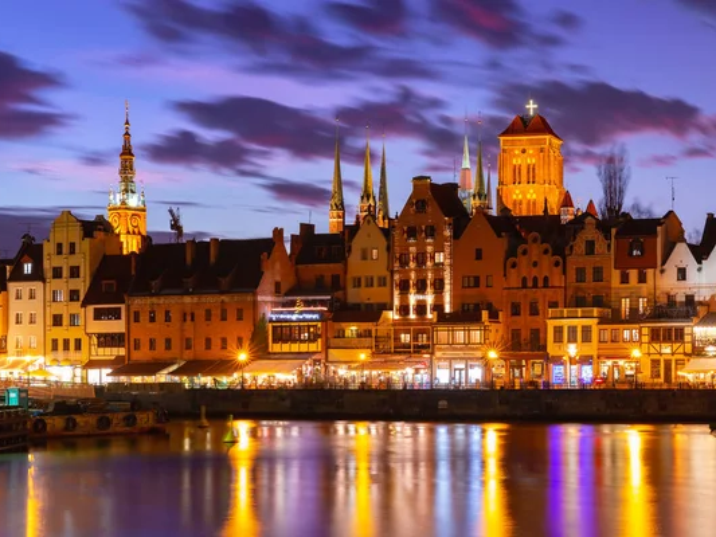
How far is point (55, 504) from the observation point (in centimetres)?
5234

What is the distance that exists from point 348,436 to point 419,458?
12.7m

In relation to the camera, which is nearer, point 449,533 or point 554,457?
point 449,533

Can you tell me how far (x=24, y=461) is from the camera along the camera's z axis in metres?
67.4

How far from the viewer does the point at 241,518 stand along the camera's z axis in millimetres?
47957

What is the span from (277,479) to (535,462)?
11.9 m

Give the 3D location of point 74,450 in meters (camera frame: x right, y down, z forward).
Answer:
(-14.11, 9.06, 73.08)

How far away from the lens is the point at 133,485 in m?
57.5

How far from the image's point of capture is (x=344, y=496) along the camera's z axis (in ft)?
177

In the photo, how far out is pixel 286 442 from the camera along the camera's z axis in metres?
76.3

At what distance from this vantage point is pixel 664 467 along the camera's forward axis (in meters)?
60.9

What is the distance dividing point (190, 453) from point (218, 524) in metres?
24.2

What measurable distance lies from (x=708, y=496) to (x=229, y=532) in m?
18.2

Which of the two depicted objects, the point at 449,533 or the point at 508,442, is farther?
the point at 508,442

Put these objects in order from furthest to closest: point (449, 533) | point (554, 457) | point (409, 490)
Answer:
point (554, 457), point (409, 490), point (449, 533)

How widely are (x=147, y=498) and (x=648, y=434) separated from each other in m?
32.5

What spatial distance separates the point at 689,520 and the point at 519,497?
25.1ft

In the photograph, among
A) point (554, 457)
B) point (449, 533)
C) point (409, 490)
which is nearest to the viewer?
point (449, 533)

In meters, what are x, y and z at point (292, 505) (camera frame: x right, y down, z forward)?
(-2.30, 8.27, 51.29)

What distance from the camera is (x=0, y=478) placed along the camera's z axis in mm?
59950

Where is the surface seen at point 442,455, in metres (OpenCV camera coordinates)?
(3.89, 8.61, 67.68)

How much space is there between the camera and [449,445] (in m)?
73.1

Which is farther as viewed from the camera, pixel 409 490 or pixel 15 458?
pixel 15 458
